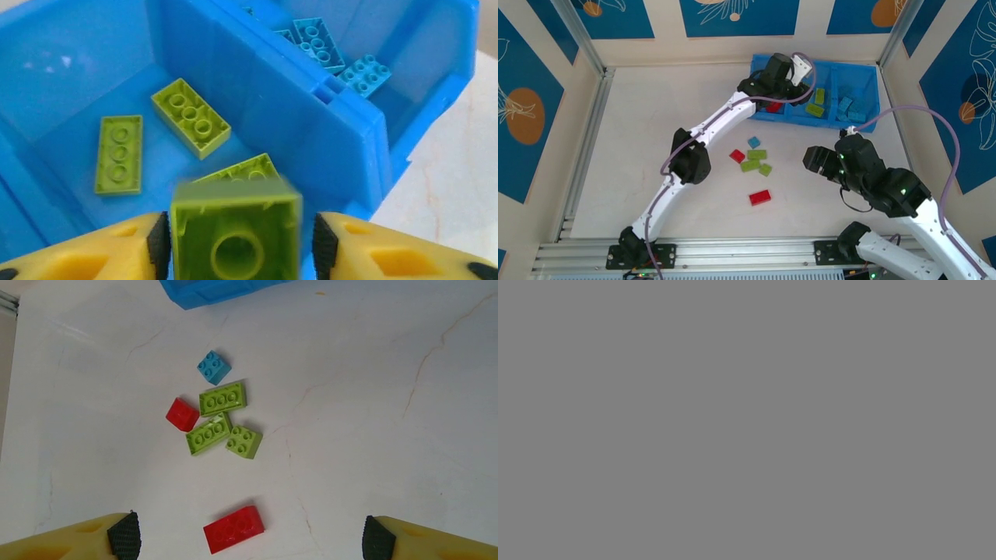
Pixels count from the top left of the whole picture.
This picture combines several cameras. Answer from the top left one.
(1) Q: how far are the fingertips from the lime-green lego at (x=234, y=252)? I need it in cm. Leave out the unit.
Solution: 0.6
